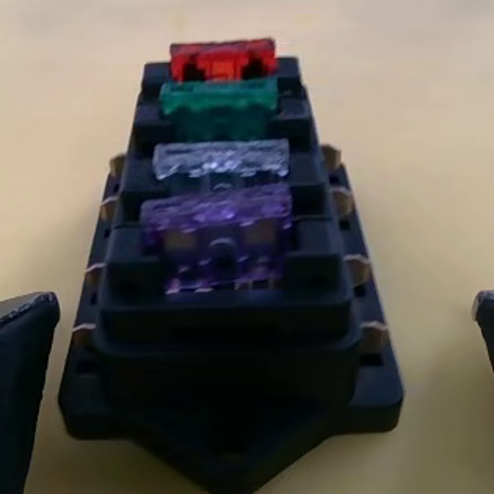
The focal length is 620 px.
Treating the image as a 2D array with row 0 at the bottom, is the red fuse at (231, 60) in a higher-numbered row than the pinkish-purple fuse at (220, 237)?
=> yes
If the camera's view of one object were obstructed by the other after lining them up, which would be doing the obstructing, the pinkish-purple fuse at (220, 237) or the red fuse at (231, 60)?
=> the pinkish-purple fuse
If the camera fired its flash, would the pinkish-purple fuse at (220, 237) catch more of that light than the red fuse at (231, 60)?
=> yes
